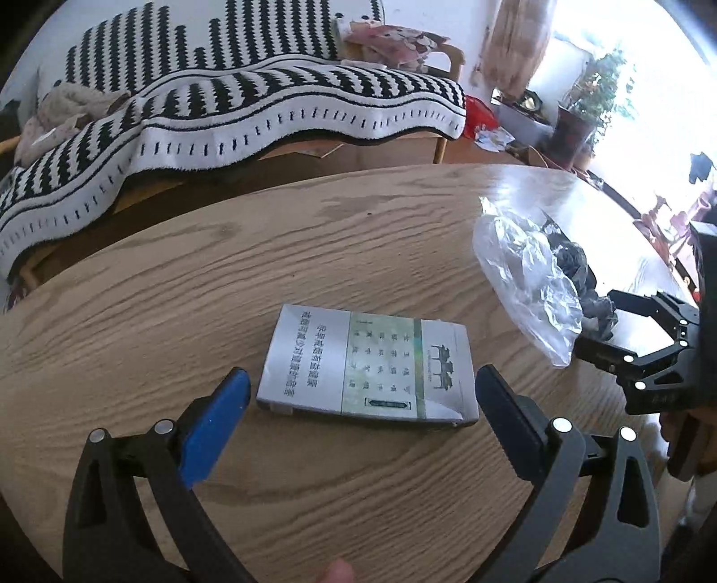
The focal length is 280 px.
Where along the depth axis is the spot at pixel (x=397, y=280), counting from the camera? 178 millimetres.
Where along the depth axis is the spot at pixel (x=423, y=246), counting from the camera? 201 millimetres.
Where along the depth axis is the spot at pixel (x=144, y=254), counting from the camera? 165 millimetres.
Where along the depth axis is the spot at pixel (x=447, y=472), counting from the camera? 106 millimetres.
